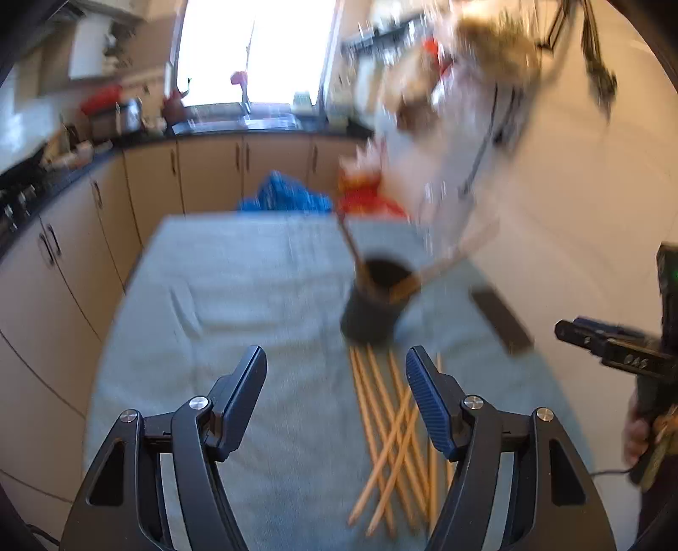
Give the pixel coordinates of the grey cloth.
column 254, row 297
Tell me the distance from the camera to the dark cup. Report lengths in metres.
Roughly 0.282 metres.
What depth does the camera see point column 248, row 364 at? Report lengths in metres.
Maybe 0.095 metres.
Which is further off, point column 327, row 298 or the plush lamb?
This image doesn't seem to have a plush lamb in it.
